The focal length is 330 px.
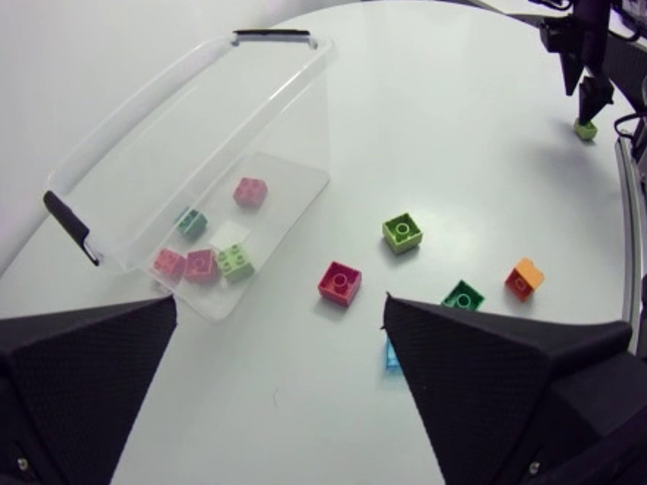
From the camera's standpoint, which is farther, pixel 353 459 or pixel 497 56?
pixel 497 56

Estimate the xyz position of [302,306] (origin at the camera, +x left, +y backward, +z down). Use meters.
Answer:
(0.020, -0.330, 0.064)

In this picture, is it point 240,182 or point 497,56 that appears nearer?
point 240,182

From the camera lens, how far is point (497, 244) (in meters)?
0.333

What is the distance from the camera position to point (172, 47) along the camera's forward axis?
602 millimetres

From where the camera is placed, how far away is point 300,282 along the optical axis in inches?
13.59

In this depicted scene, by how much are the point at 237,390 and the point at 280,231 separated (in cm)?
17.3

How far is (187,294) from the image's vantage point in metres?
0.262

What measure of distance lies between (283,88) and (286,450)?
11.93 inches

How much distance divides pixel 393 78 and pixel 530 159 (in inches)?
11.06

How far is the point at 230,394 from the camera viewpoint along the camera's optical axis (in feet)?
0.940

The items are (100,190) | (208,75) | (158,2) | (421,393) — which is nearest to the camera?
(421,393)

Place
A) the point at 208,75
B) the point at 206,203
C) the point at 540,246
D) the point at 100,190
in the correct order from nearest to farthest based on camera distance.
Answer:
the point at 206,203
the point at 100,190
the point at 540,246
the point at 208,75

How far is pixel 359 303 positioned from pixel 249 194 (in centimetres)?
14.9

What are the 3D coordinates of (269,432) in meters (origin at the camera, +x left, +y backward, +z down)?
(0.043, -0.263, 0.173)

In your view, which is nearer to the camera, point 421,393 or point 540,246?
point 421,393

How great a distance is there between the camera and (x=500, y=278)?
0.312m

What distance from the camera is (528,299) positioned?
294mm

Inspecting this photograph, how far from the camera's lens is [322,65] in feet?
0.866

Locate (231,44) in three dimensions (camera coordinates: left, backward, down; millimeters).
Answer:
(105, -340, -239)

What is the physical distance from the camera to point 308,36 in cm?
29.1

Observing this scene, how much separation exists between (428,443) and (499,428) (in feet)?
0.782

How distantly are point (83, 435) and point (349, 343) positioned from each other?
0.272 metres
